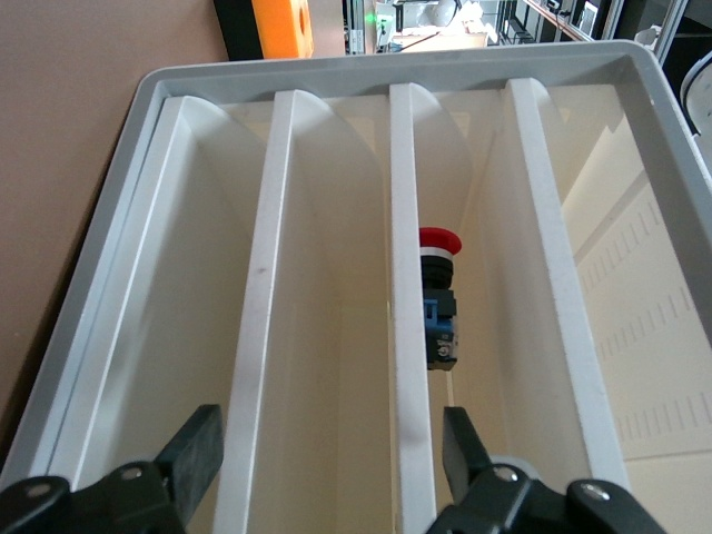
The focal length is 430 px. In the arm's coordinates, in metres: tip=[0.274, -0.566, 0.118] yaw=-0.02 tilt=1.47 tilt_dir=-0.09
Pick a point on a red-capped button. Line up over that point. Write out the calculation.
Red-capped button: at (438, 238)
Spot straight below the gripper: (332, 434)
Offset right in the image ≈ 0.103 m
Offset up in the image ≈ 0.065 m
Image right, in the arm's axes = (cos(yaw), sin(yaw)) = (cos(-0.02), sin(-0.02)) = (1.000, -0.020)
Image up, in the arm's axes = (-sin(yaw), cos(yaw)) = (0.020, 1.000)
Move = offset right × image right + offset up × image up = 0.103 × (1.000, -0.020) + 0.065 × (0.020, 1.000) = (0.104, 0.063) m
New position = tip + move = (0.274, -0.566) + (0.104, 0.063) = (0.378, -0.503) m
Length of the move = √(0.104² + 0.063²) = 0.122 m
Lined up before moving (within 0.02 m)? 0.122 ≥ 0.02, so no
